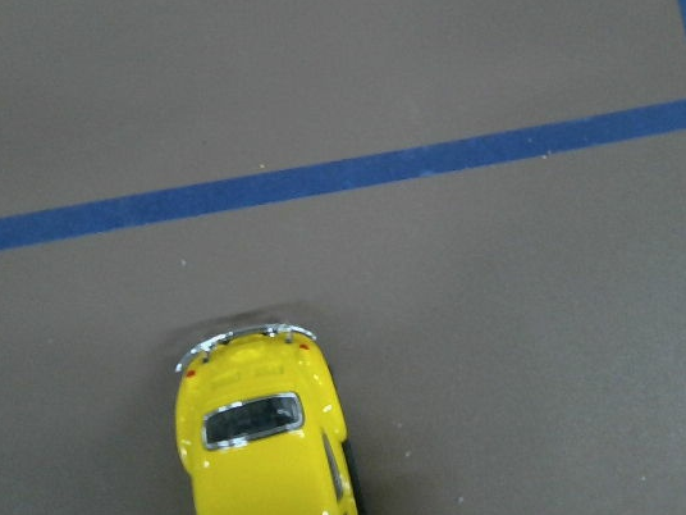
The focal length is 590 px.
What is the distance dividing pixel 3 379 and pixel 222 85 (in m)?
0.11

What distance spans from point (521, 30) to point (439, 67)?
31 mm

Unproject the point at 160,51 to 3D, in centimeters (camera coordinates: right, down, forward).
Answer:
(-5.8, -6.6, 19.2)

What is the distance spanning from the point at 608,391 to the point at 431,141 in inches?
3.88

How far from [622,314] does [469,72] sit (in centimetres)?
9.3

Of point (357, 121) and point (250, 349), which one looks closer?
point (250, 349)

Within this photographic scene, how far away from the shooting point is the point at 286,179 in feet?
0.62

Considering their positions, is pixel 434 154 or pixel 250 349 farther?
pixel 434 154

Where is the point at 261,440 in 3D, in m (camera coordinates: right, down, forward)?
(-0.021, 0.047, 0.150)

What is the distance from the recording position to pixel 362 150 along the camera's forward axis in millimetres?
191

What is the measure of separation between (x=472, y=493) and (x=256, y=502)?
0.239ft

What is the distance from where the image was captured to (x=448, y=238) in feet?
0.62

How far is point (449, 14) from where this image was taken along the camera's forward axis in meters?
0.20

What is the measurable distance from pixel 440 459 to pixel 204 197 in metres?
0.11

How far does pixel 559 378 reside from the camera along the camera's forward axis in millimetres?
186

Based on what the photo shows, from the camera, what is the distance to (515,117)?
19.3cm

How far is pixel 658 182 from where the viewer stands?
7.58 inches

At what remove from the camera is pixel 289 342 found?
0.566 feet

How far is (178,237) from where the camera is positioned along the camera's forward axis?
0.615 ft

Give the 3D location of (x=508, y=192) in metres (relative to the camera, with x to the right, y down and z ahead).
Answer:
(0.054, -0.021, 0.191)
